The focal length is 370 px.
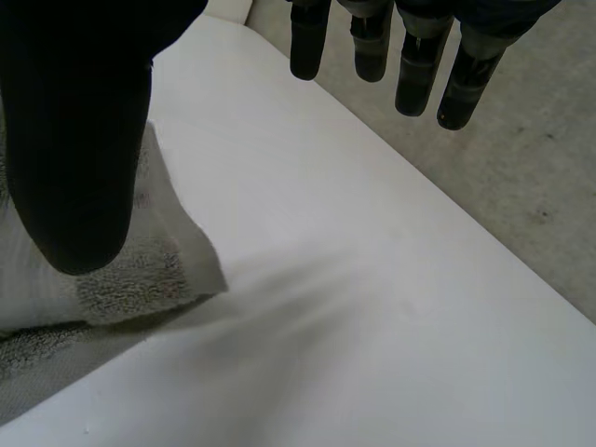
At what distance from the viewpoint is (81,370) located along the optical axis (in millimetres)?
191

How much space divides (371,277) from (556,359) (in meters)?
0.247

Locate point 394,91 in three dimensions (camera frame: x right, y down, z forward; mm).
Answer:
(188, -243, 689)

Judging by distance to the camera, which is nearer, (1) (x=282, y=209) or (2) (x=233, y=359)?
(2) (x=233, y=359)

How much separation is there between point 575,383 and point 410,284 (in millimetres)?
214

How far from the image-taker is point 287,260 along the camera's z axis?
325 mm

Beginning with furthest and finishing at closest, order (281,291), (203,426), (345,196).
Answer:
(345,196) > (281,291) > (203,426)

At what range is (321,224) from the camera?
15.35 inches

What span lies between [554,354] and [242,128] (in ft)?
1.520

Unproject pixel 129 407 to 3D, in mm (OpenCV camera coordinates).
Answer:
(-86, 97, 189)

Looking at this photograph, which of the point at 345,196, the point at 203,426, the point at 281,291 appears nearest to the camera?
the point at 203,426

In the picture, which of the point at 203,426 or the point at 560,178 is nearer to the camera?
the point at 203,426

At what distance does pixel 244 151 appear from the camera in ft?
1.446

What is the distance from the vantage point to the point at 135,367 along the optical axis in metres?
0.204

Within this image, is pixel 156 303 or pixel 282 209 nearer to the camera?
pixel 156 303

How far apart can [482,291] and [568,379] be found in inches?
4.72

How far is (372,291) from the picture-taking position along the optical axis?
34.7cm

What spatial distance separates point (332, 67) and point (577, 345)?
63.7cm

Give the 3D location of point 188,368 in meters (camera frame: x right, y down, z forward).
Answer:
(-0.063, 0.088, 0.216)

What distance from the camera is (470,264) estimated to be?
485 millimetres

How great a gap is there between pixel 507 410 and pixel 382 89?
573mm

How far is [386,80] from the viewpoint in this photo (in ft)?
2.278

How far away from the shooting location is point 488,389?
32.0 cm
